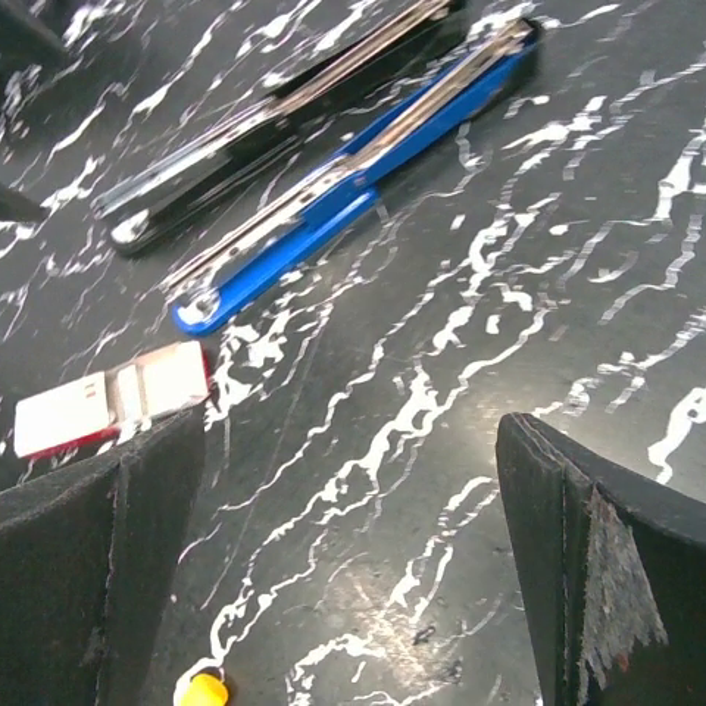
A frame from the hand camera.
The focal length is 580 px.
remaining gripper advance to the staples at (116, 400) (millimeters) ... 136
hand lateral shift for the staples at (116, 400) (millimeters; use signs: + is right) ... -161
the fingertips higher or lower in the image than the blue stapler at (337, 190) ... lower
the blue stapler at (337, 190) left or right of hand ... left
